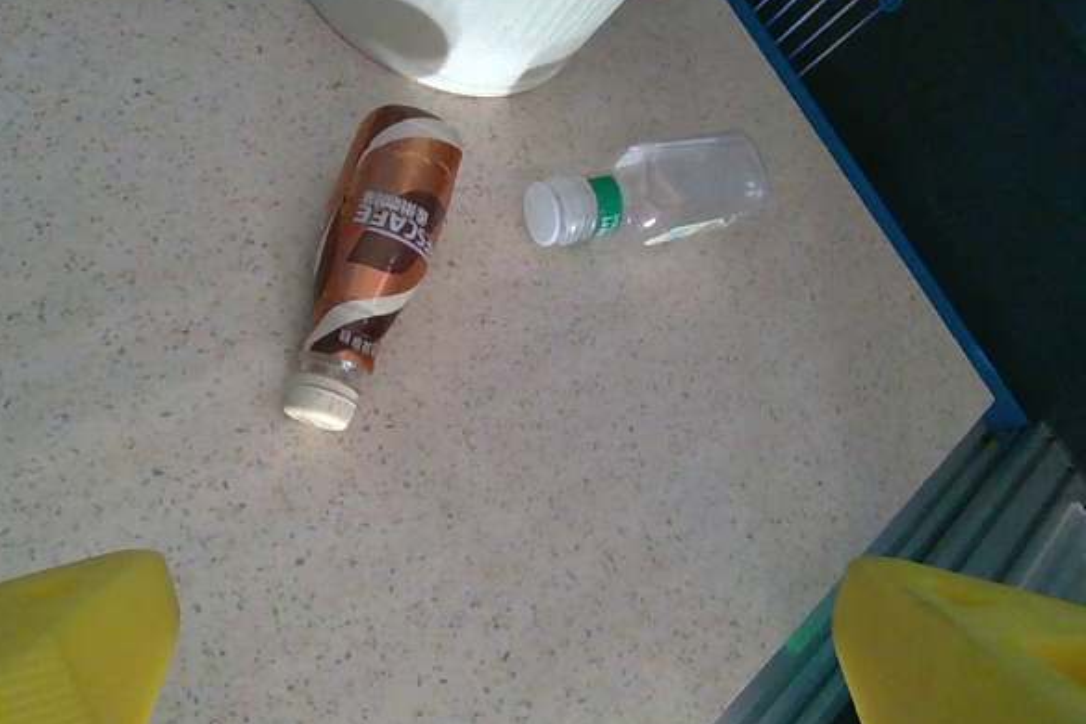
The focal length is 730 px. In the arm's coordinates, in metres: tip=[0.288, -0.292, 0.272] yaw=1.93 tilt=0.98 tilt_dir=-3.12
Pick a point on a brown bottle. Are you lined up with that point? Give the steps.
Brown bottle: at (390, 199)
Going straight down, the gripper lands at: (235, 637)
Offset right in the image: about 0.035 m
Offset up in the image: about 0.196 m
Image right, in the arm's axes = (cos(yaw), sin(yaw)) = (cos(1.93), sin(1.93)) = (-0.352, 0.936)
Image up, in the arm's axes = (-sin(yaw), cos(yaw)) = (-0.936, -0.352)
Move = offset right * image right + offset up * image up = 0.035 * (-0.352, 0.936) + 0.196 * (-0.936, -0.352) = (-0.196, -0.036) m
New position = tip + move = (0.288, -0.292) + (-0.196, -0.036) = (0.092, -0.328) m
Distance to move = sqrt((-0.196)^2 + (-0.036)^2) = 0.199 m
Lined up (within 0.02 m)? 0.199 >= 0.02, so no
